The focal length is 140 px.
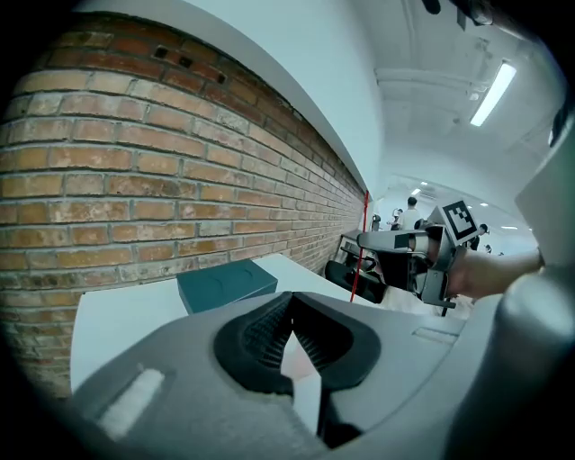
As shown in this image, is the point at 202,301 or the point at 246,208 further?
the point at 246,208

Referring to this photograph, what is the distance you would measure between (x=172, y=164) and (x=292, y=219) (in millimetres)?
596

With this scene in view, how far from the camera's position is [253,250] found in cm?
59.6

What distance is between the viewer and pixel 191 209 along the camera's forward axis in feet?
1.13

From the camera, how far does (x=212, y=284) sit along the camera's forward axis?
306 mm

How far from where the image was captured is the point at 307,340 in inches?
3.30

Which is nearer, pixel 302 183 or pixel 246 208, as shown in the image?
pixel 246 208

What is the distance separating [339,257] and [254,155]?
173.4 centimetres

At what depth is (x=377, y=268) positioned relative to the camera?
0.706 feet

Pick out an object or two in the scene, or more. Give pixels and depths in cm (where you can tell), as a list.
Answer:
- box (225, 280): 33.3 cm
- stick (358, 268)

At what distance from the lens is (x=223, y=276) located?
0.34 m

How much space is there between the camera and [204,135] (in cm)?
29.9

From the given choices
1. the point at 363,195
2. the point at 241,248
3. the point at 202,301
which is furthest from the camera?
the point at 363,195

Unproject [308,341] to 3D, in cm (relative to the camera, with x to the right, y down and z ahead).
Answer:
(1.5, 8.2, 8.3)

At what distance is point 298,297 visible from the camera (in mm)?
97

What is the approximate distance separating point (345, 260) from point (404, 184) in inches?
154.96

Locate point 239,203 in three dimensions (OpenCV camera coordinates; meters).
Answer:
(-0.172, -0.094, 0.470)

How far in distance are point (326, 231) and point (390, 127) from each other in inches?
114.98
